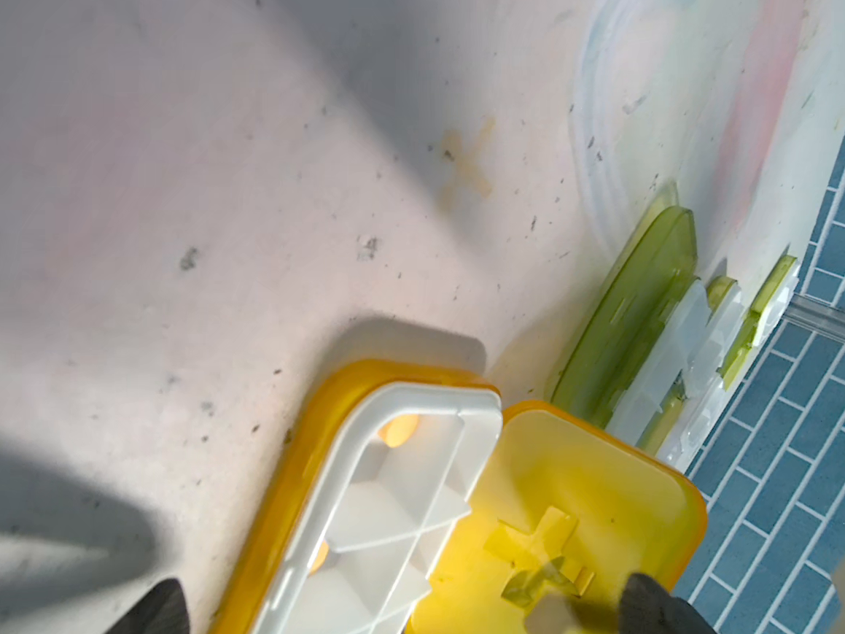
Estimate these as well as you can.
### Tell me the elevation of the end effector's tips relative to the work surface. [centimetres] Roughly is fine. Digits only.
3

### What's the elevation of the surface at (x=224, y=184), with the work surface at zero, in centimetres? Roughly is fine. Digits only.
0

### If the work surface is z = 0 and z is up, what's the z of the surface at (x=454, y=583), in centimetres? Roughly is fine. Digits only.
2

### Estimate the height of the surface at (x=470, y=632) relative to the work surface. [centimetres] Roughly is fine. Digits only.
3

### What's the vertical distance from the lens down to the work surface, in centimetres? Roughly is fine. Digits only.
7

